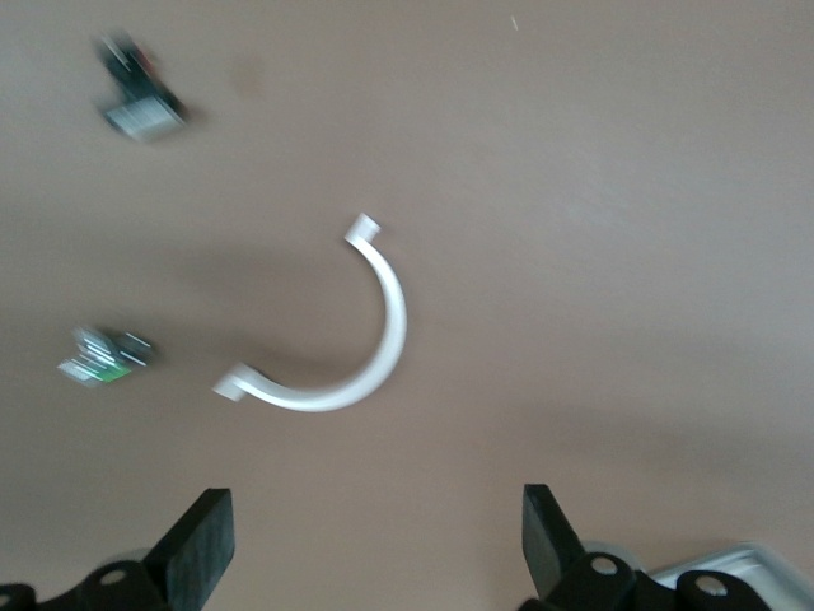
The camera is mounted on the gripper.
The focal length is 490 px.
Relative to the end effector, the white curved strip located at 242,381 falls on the left.
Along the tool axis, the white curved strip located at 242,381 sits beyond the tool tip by 25.0 centimeters.
